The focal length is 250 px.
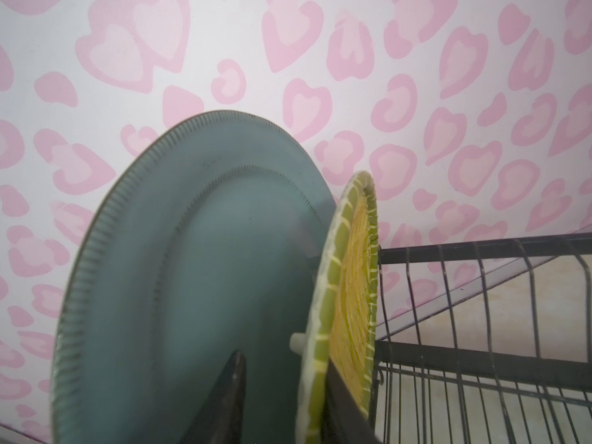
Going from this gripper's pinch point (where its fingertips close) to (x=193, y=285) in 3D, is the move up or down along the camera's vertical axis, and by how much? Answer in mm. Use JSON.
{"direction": "up", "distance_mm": 23}

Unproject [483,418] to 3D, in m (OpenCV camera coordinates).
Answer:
(0.213, 0.211, 0.303)

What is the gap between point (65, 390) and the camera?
0.202 ft

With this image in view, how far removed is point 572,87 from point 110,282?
1.661ft

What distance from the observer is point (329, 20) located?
256 mm

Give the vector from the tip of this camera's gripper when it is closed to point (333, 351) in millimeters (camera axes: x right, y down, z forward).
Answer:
(28, 14, 41)

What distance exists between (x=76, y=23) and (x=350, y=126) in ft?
0.959

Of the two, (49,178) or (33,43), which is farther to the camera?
(49,178)

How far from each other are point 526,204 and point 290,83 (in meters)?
0.397

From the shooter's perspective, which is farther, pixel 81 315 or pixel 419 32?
pixel 419 32

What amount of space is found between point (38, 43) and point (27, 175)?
0.132 metres

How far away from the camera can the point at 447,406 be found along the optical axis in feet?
1.045

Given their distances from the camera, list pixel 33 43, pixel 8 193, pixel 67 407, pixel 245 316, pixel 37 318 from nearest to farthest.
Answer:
1. pixel 67 407
2. pixel 245 316
3. pixel 33 43
4. pixel 8 193
5. pixel 37 318

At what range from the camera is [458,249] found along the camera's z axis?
20.8cm

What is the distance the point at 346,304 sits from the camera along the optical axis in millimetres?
159

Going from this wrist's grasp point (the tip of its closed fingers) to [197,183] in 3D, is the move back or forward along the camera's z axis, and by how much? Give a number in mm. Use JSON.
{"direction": "forward", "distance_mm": 19}

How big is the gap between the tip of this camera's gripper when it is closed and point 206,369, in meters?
0.043

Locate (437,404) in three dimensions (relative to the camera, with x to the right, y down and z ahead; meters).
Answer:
(0.176, 0.215, 0.328)

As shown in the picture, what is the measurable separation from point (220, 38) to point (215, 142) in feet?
0.619

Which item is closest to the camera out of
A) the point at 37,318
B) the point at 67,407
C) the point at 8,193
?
the point at 67,407

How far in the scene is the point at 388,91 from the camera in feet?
0.975

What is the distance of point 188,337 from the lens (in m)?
0.107

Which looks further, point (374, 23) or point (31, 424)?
point (31, 424)

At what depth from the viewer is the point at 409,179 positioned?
0.351 m

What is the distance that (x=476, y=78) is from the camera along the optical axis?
0.309 meters

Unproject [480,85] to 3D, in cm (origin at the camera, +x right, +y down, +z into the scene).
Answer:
(21.7, -15.1, 31.3)

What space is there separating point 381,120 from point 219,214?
0.839 feet
